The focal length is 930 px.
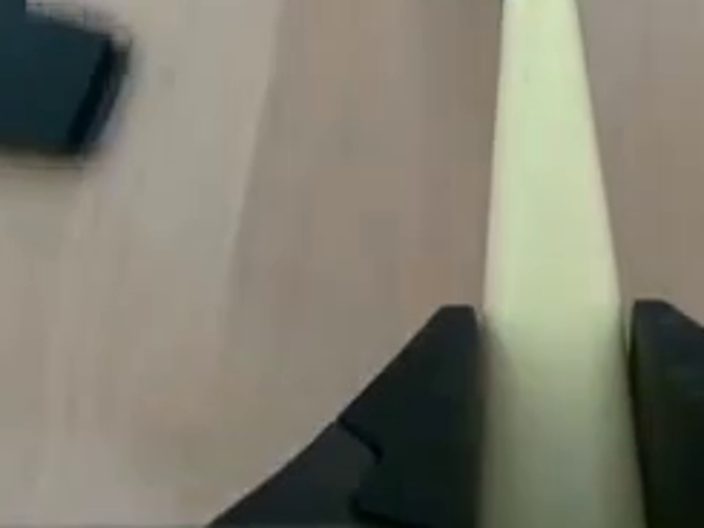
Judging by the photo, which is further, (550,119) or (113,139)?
(113,139)

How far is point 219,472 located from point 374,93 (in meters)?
0.061

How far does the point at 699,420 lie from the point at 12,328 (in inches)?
3.53

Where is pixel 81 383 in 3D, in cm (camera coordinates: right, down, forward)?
(-3.4, 1.5, 12.4)

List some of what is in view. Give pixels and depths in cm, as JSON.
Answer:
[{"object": "knife", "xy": [524, 35], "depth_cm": 12.5}]

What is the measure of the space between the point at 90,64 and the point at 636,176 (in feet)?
0.270

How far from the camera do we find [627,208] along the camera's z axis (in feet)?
0.435

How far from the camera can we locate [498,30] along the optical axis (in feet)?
0.488

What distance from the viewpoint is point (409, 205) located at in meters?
0.134

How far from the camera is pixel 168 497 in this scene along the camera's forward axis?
117 millimetres

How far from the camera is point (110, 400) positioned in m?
0.123

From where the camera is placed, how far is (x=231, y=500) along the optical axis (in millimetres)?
116

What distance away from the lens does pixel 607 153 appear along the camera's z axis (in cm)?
13.7

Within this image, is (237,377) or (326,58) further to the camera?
(326,58)

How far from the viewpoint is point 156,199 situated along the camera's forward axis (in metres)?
0.136

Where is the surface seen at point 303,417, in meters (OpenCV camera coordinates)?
(-0.006, 0.019, 0.120)

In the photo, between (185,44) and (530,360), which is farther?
(185,44)
